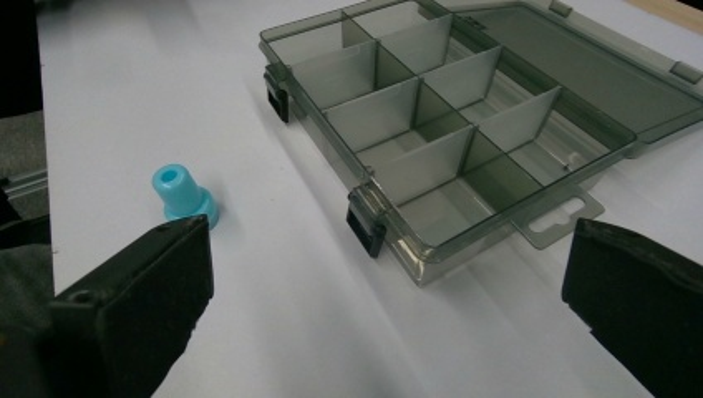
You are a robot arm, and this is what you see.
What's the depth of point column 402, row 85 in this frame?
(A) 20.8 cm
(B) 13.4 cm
(A) 20.8 cm
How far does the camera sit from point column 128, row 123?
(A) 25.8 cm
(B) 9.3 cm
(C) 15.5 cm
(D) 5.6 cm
(A) 25.8 cm
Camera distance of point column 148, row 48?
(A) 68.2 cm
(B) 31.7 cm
(B) 31.7 cm
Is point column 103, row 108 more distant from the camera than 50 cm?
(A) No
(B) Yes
(A) No
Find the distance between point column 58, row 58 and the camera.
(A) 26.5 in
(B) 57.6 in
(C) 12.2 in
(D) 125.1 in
(C) 12.2 in
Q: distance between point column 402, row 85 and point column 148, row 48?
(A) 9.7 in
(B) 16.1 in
(A) 9.7 in
